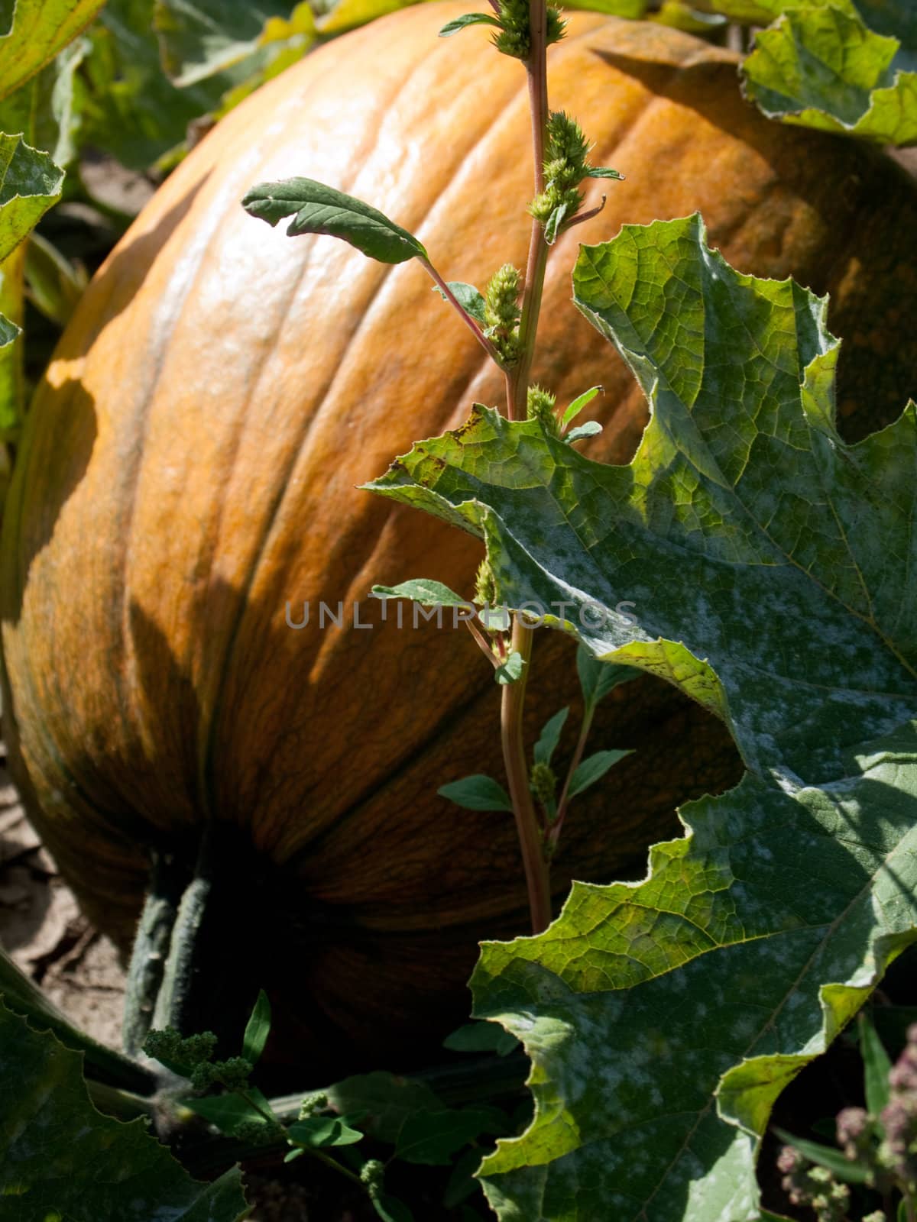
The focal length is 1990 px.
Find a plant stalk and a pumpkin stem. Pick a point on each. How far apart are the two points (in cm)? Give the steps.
Plant stalk: pixel (523, 788), depth ≈ 62.4 cm
Pumpkin stem: pixel (150, 948), depth ≈ 72.7 cm
Offset in the image plane ≈ 14.9 cm
Depth offset = 72.7 - 62.4 = 10.3 cm
Straight-line distance = √(offset in the image plane² + depth offset²) = √(14.9² + 10.3²) = 18.1 cm
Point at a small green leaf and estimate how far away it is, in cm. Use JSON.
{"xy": [333, 218], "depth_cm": 57.5}
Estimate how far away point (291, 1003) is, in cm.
76.7
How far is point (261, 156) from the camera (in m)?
0.746
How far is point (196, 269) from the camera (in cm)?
74.0
